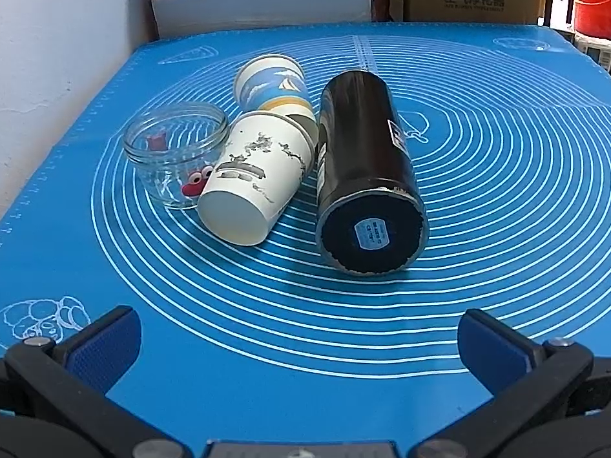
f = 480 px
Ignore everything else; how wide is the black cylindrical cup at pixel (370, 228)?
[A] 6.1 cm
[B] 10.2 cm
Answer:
[A] 6.1 cm
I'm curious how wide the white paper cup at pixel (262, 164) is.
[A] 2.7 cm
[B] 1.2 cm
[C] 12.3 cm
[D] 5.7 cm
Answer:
[D] 5.7 cm
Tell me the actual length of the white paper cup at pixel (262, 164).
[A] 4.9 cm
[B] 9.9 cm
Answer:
[B] 9.9 cm
